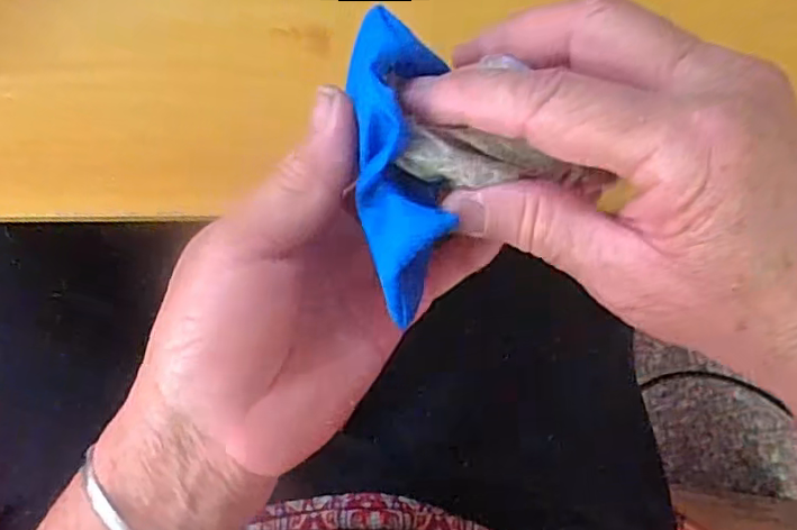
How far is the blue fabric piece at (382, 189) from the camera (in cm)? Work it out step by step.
Endpoints: (384, 6), (400, 329)
Physical span: about 9.9 cm
Span in pixels = sqrt((400 - 384)^2 + (329 - 6)^2) = 323 px
Focal length: about 660 px
Depth = focal length * physical span / span in pixels = 660 * 9.9 / 323 = 20.2 cm
